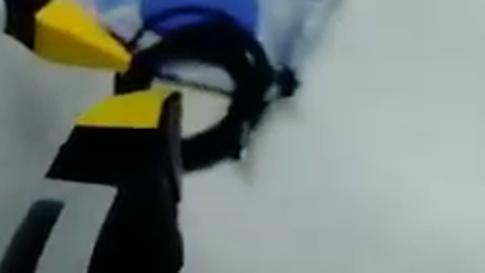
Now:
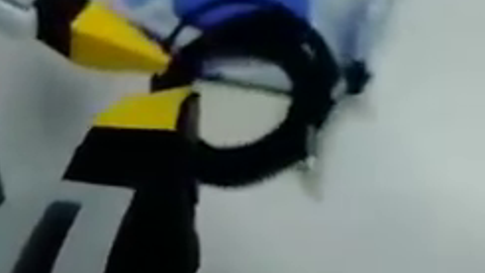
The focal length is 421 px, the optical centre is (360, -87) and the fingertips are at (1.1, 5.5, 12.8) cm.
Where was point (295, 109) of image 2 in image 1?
[234, 109]
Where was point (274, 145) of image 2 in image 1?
[212, 139]
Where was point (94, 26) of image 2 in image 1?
[62, 21]
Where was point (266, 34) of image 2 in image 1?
[214, 42]
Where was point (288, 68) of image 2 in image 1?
[231, 72]
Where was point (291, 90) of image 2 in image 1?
[233, 91]
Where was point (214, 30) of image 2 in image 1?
[172, 36]
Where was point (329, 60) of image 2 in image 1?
[266, 67]
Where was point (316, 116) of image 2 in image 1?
[250, 115]
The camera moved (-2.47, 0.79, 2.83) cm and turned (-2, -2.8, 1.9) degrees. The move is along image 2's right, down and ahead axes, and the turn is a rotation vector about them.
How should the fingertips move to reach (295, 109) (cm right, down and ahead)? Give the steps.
In image 1: (234, 109)
Lens distortion: too large to triangulate
Estimated depth ≈ 19.0 cm
Right of the camera ≈ -3.2 cm
Down from the camera ≈ 9.7 cm
From the fingertips = (right, down, depth) − fingertips = (-3.2, 9.7, 19.0) − (1.1, 5.5, 12.8) = (-4.3, 4.2, 6.2) cm
Between the fingers? no
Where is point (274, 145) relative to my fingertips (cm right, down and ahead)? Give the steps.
In image 1: (212, 139)
Lens distortion: too large to triangulate
Estimated depth ≈ 17.9 cm
Right of the camera ≈ -4.2 cm
Down from the camera ≈ 11.3 cm
From the fingertips = (right, down, depth) − fingertips = (-4.2, 11.3, 17.9) − (1.1, 5.5, 12.8) = (-5.3, 5.8, 5.1) cm
Between the fingers? no
